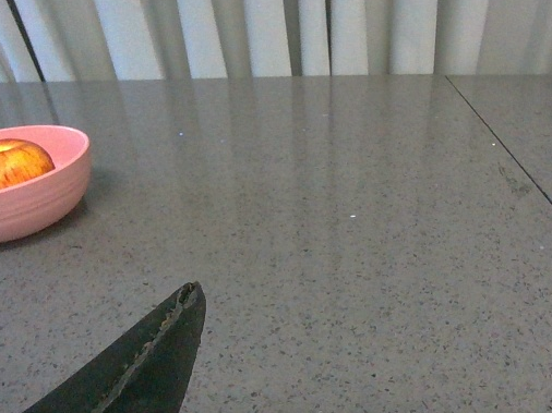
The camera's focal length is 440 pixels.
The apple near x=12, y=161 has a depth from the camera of 319mm.
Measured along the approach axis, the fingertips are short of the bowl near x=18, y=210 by 169mm.
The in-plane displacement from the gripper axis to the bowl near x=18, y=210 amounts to 221mm to the left and 86mm down.
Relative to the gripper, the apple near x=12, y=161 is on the left.
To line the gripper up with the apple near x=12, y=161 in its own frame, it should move 246mm to the left and 69mm down.
